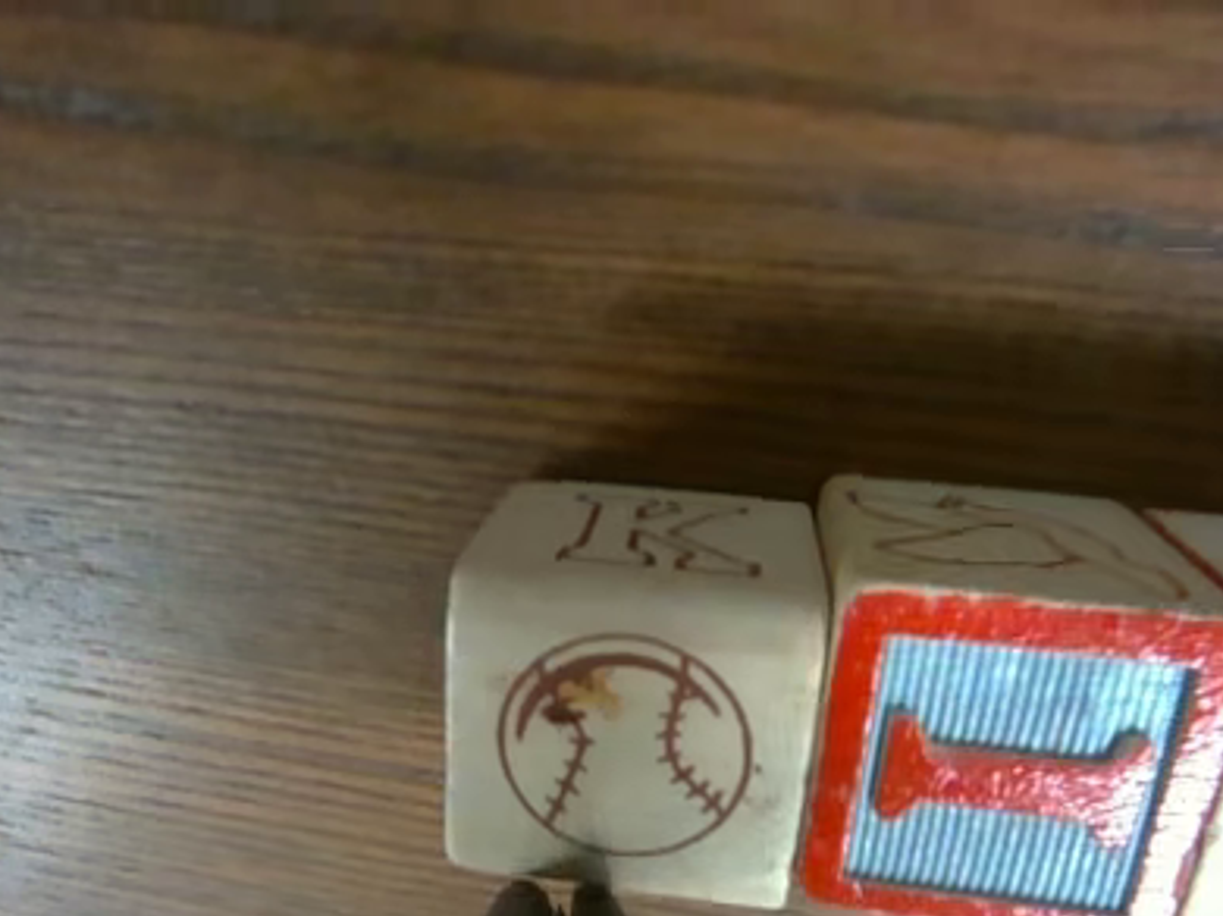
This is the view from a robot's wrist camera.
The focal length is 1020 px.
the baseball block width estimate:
30 mm
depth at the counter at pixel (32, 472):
120 mm
